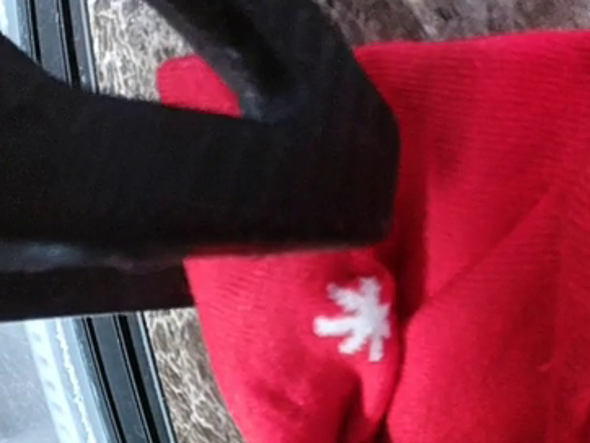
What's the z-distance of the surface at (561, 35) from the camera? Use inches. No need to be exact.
2 inches
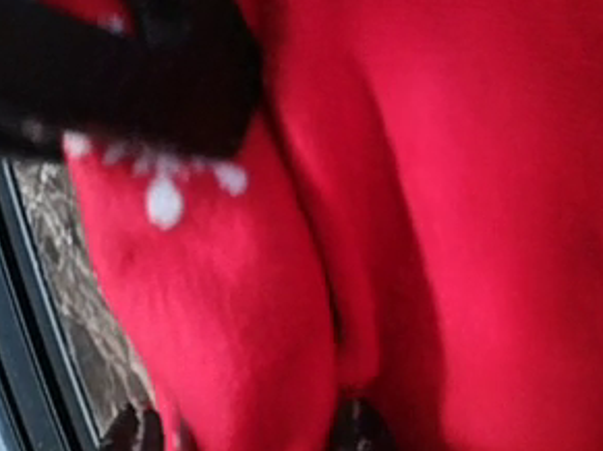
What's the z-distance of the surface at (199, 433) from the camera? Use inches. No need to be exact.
3 inches
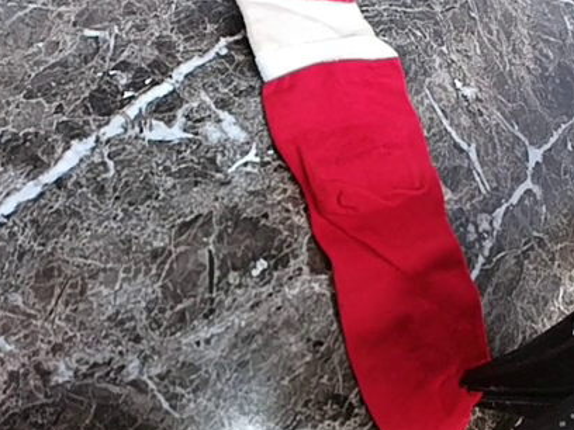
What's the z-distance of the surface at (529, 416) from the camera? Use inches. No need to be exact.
7 inches
